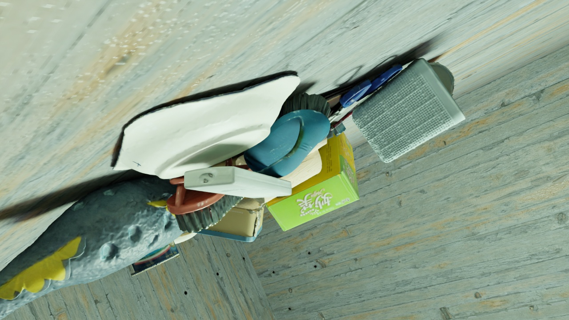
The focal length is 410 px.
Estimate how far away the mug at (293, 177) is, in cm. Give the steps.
Edges: (234, 161), (327, 142)
Physical size across the view ≈ 13.8 cm
Size in the image = sqrt((327 - 234)^2 + (161 - 142)^2) = 95 px
Depth = focal length * physical size / size in the image = 410 * 13.8 / 95 = 59.6 cm
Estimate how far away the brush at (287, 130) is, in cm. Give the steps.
Edges: (323, 97), (262, 173)
Physical size across the view ≈ 11.1 cm
Size in the image = sqrt((323 - 262)^2 + (173 - 97)^2) = 97 px
Depth = focal length * physical size / size in the image = 410 * 11.1 / 97 = 46.9 cm
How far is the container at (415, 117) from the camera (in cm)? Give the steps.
Edges: (358, 129), (452, 75)
Physical size across the view ≈ 14.1 cm
Size in the image = sqrt((452 - 358)^2 + (129 - 75)^2) = 108 px
Depth = focal length * physical size / size in the image = 410 * 14.1 / 108 = 53.5 cm
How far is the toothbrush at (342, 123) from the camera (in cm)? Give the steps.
Edges: (370, 94), (328, 137)
Physical size across the view ≈ 8.9 cm
Size in the image = sqrt((370 - 328)^2 + (137 - 94)^2) = 60 px
Depth = focal length * physical size / size in the image = 410 * 8.9 / 60 = 60.8 cm
